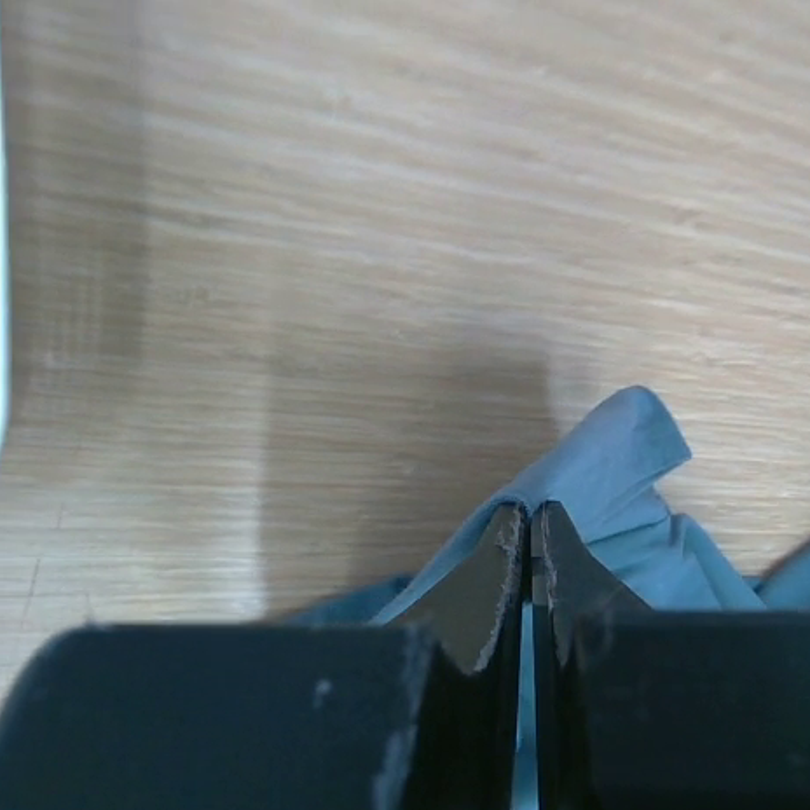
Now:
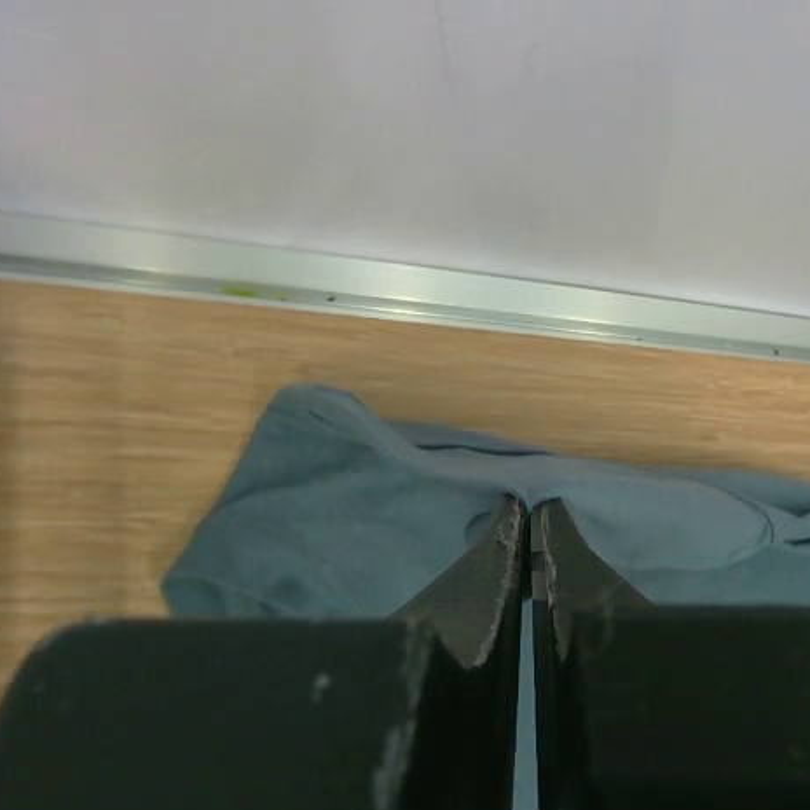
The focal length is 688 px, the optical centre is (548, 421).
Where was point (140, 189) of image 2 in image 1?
out of view
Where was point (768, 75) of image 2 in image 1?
out of view
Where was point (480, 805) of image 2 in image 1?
on the gripper
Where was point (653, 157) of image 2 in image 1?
out of view
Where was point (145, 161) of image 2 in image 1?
out of view
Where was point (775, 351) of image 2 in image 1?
out of view
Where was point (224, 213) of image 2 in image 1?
out of view
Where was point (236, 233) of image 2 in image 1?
out of view
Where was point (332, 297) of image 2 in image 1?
out of view
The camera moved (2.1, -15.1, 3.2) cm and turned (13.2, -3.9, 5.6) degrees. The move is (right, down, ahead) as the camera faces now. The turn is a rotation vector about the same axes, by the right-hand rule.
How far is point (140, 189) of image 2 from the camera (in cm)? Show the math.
Match in image 1: out of view, so can't triangulate
Depth by eye ~ 31.1 cm
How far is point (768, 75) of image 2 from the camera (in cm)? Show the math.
Match in image 1: out of view, so can't triangulate
Depth by eye ~ 23.6 cm
